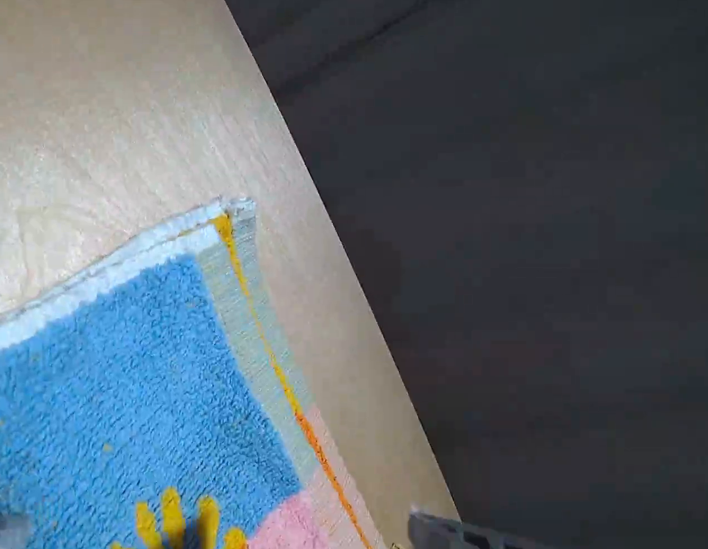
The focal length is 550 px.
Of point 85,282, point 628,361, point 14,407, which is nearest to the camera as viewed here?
point 14,407

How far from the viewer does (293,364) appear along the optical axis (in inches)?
10.57

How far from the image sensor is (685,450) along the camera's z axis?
848mm

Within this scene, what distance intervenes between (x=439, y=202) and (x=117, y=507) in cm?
79.0

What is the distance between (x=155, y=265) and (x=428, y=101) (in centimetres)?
72.8

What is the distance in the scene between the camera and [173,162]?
240mm

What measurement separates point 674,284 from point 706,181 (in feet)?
0.472

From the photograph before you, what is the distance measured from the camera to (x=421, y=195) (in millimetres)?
880

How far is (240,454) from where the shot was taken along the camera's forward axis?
0.184m

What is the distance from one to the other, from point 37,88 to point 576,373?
2.833 ft

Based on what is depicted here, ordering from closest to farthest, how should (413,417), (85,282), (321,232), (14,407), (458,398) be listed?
(14,407) < (85,282) < (321,232) < (413,417) < (458,398)

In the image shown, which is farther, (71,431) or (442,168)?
(442,168)

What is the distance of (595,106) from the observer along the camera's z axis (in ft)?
2.515

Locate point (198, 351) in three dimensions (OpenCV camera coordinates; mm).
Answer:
(-51, 25, 180)

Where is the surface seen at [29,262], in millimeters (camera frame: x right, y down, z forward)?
(-103, -7, 161)

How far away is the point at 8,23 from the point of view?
18.3 centimetres

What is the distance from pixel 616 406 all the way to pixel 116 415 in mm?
889

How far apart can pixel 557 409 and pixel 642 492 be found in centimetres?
20.1

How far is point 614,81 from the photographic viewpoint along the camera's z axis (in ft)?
2.452

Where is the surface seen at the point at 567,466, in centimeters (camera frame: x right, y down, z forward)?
(37.1, 31.5, 93.4)

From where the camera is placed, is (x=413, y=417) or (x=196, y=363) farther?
(x=413, y=417)

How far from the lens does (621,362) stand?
853 millimetres

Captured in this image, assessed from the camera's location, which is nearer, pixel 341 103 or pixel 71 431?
pixel 71 431
